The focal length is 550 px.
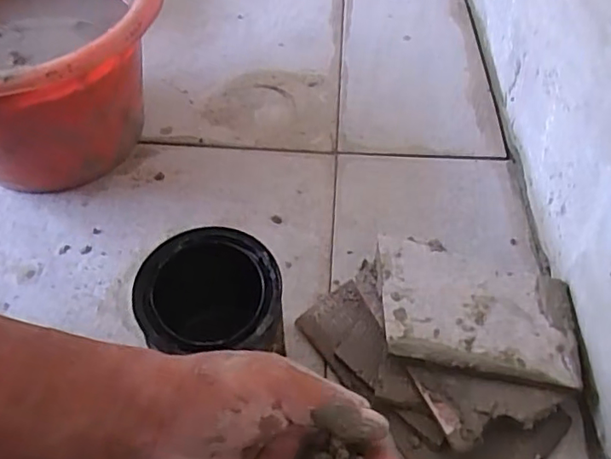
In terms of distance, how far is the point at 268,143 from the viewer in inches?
25.43

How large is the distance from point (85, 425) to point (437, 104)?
1.826 ft

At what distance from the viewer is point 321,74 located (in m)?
0.73

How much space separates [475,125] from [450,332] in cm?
31.4

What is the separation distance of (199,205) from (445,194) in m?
0.27

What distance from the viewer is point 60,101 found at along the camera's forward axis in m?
0.47

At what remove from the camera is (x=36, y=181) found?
0.55 metres

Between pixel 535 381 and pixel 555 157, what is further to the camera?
pixel 555 157

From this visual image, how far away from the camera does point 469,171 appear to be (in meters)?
0.62

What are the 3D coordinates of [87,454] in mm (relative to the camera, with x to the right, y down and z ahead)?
(-103, 104, 280)

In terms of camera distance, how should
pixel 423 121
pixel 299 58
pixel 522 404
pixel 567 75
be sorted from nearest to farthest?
pixel 522 404, pixel 567 75, pixel 423 121, pixel 299 58

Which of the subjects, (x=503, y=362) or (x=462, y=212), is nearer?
(x=503, y=362)

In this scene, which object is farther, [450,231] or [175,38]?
[175,38]

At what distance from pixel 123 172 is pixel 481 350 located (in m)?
0.41

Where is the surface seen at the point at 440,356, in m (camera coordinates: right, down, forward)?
(0.102, 0.092, 0.430)

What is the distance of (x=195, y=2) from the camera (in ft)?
2.73

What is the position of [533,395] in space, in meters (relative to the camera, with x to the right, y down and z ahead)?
(0.169, 0.119, 0.428)

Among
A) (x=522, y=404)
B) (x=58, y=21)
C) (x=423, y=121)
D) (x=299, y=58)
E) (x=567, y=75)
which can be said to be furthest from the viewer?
(x=299, y=58)

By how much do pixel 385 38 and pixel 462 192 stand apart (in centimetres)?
30.7

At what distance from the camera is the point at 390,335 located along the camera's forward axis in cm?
44.4

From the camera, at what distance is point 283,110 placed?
687 millimetres

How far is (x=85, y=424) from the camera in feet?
0.90

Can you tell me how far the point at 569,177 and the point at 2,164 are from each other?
20.52 inches
